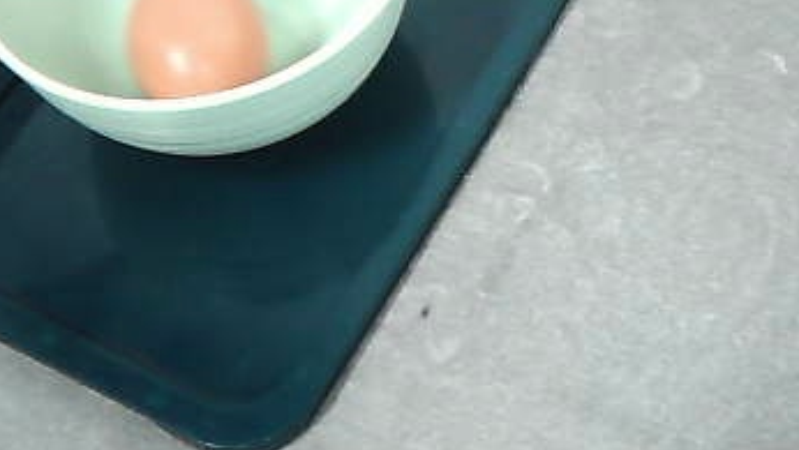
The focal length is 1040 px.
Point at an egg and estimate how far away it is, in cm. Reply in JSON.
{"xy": [197, 28], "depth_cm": 30.6}
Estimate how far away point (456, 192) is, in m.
0.330
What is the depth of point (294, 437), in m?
0.294
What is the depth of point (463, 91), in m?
0.343
